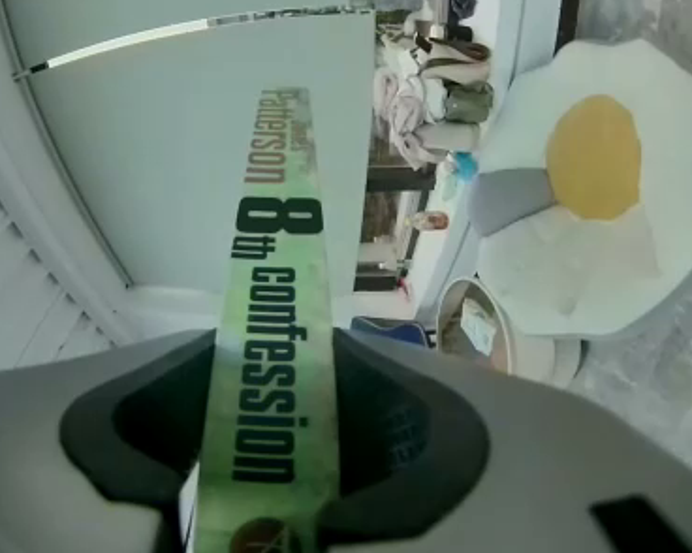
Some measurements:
Query: With the spot at pixel (540,128) as zero, what's the depth of the spot at pixel (361,66)? Answer in mm. Answer in JSON.
Result: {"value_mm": 144}
Query: Which is closer to where the photo was taken from, the book at (275,262) or the spot at pixel (382,23)? Answer in JSON.
Result: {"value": "book at (275,262)"}
Query: From the camera, how far is the spot at pixel (482,68)? Answer in mm. Answer in JSON.
Result: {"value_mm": 309}
Query: What distance separates the spot at pixel (456,57) from the camera? Answer in mm. Answer in JSON.
Result: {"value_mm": 315}
Query: Please report the distance between the lens and the spot at pixel (230,333). Answer in mm. Answer in JSON.
Result: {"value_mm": 100}
Query: What's the depth to the spot at pixel (491,94)? Answer in mm. Answer in JSON.
Result: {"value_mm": 323}
Query: Estimate how far the spot at pixel (456,57) lies from the book at (275,262) in the physical scene. Answer in mm. Answer in JSON.
Result: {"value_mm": 399}
